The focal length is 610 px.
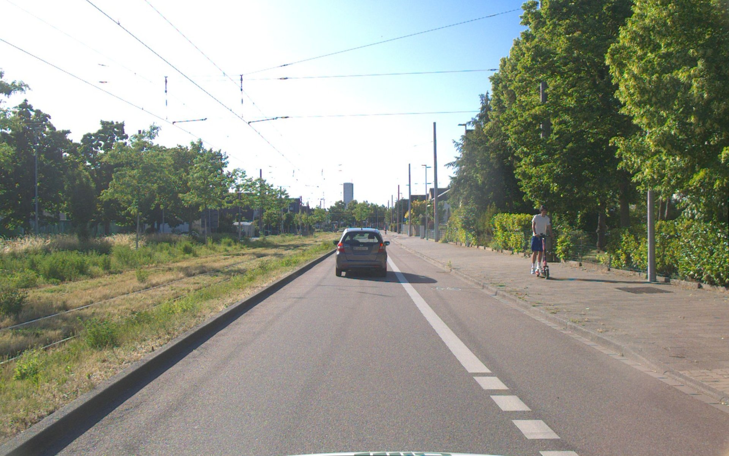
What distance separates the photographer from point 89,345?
7.79 m

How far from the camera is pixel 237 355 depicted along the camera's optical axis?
734cm

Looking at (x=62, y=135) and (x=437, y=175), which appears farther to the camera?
(x=437, y=175)

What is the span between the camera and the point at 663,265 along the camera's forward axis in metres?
15.6

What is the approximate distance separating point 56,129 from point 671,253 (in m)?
47.1

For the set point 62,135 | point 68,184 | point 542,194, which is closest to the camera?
point 542,194

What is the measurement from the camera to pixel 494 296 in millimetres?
13702

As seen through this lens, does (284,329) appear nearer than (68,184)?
Yes

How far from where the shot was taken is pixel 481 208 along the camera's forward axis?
3977 cm

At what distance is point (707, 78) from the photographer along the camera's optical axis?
9961mm

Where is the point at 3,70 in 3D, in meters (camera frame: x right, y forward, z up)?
(-10.65, 17.78, 4.23)

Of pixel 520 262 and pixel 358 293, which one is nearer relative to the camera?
pixel 358 293

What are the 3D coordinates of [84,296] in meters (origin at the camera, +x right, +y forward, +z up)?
(-6.48, 13.87, -1.57)

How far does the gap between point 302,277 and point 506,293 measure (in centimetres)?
679

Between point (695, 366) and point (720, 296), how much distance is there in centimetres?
598

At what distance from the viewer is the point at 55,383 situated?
5717 mm

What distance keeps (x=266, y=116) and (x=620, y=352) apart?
762 inches

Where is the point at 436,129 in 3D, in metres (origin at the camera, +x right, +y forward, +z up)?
(6.95, 64.75, 9.55)

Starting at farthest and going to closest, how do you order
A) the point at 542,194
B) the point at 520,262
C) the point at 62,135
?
the point at 62,135
the point at 520,262
the point at 542,194

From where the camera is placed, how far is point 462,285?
16213mm

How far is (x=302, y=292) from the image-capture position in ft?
46.5

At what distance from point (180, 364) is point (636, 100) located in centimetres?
866

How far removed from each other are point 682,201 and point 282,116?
15.4 metres
